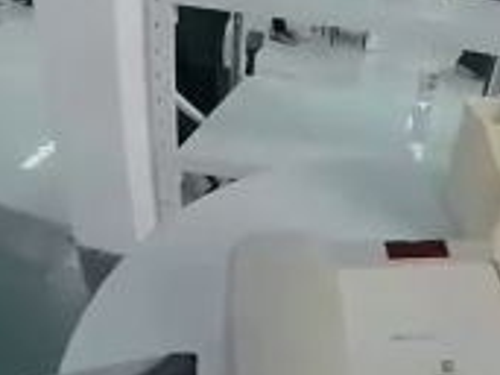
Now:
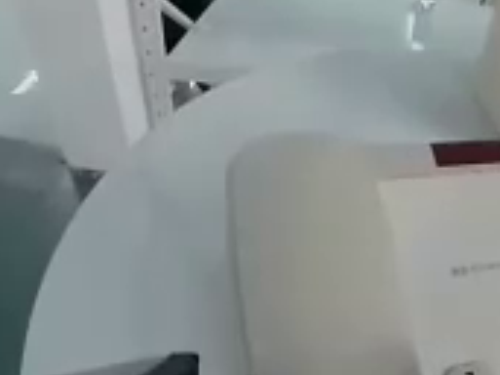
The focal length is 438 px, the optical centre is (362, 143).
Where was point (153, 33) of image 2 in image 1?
[167, 127]
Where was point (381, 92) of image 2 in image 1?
[363, 196]
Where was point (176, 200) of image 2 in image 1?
[183, 279]
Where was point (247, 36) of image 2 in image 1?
[254, 133]
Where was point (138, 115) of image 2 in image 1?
[147, 203]
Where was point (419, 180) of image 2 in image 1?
[371, 270]
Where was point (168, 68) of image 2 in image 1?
[178, 160]
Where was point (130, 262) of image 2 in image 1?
[142, 325]
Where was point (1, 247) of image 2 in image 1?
[1, 315]
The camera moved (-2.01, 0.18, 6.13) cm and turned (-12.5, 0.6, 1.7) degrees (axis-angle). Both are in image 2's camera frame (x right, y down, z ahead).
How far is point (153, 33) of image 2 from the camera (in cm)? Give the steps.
In image 1: (167, 127)
Lens distortion: too large to triangulate
Depth by eye ≈ 98.0 cm
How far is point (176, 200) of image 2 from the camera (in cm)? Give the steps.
In image 1: (183, 279)
Lens distortion: too large to triangulate
Depth by eye ≈ 24.3 cm
